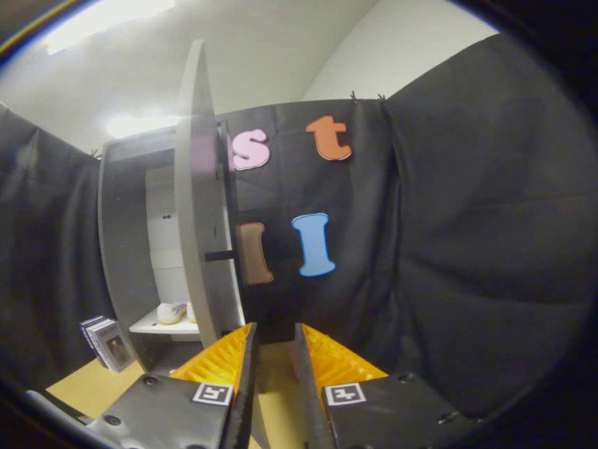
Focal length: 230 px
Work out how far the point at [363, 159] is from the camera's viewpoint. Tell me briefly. The point at [363, 159] has a depth from the camera of 88.1 cm.
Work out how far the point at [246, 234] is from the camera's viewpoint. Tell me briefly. The point at [246, 234] has a depth from the camera of 90.7 cm.
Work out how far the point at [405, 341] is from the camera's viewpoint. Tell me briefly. The point at [405, 341] has a depth from the camera of 83.4 cm.
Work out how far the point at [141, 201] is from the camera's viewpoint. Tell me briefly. The point at [141, 201] has a depth from the camera of 68.1 cm.
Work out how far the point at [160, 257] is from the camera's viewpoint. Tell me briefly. The point at [160, 257] has a depth from the camera of 71.9 cm.
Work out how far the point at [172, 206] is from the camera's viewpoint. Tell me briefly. The point at [172, 206] has a depth from the camera of 75.9 cm.
